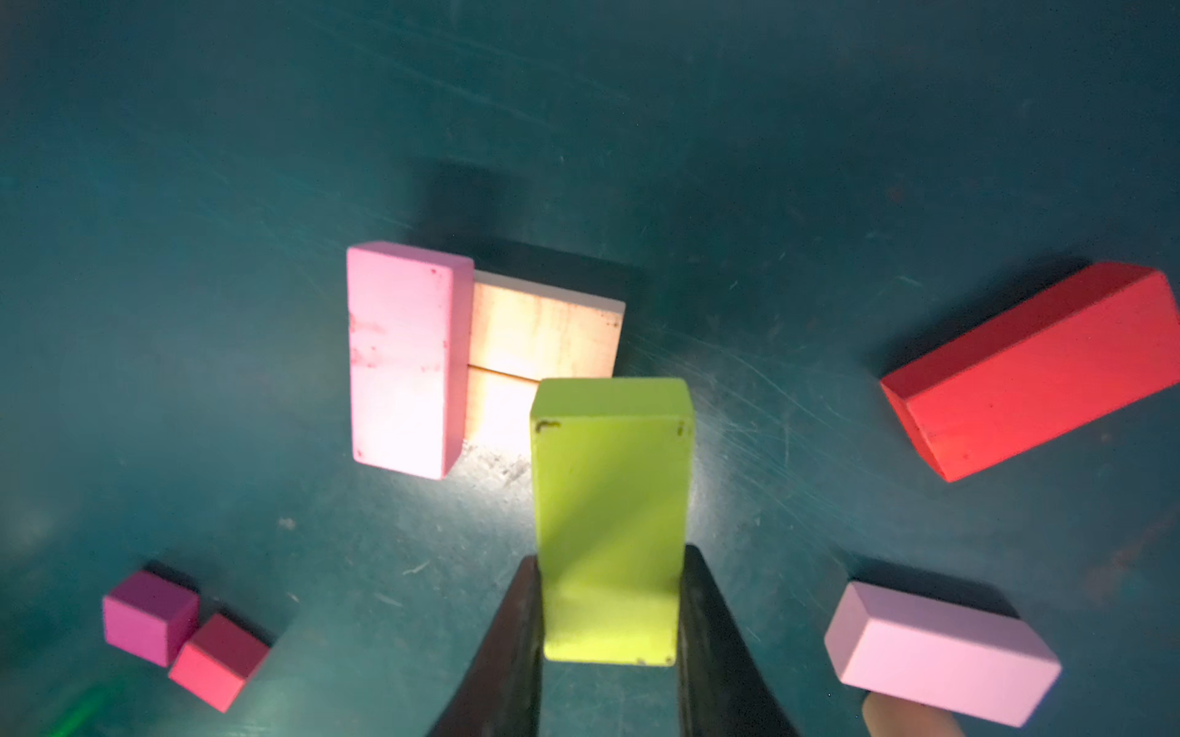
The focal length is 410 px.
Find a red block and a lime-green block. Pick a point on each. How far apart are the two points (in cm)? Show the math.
Red block: at (1079, 351), depth ≈ 10.2 cm
Lime-green block: at (612, 428), depth ≈ 6.9 cm
Offset across the image ≈ 11.8 cm
Depth offset = 10.2 - 6.9 = 3.3 cm
Total distance = sqrt(offset across the image^2 + depth offset^2) = sqrt(11.8^2 + 3.3^2) = 12.3 cm
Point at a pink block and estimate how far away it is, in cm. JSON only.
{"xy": [948, 656], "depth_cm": 13.3}
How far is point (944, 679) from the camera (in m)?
0.136
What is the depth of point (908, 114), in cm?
10.5
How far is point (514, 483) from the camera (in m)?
0.154
